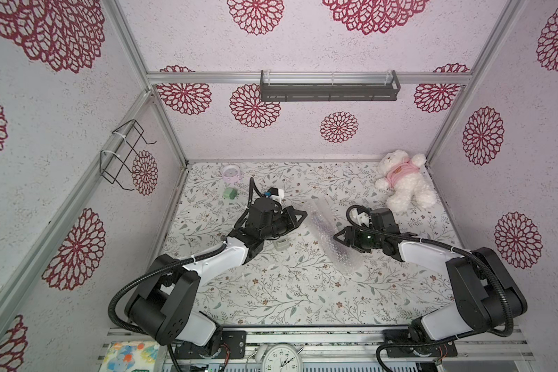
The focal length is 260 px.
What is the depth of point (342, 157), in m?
1.273
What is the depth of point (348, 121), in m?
1.126
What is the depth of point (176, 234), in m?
0.998
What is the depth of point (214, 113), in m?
1.075
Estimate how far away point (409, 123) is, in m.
1.128
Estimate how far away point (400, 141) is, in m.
1.209
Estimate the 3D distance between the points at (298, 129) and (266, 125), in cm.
14.5
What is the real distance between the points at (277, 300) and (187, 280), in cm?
46.2
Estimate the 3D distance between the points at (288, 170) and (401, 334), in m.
0.756
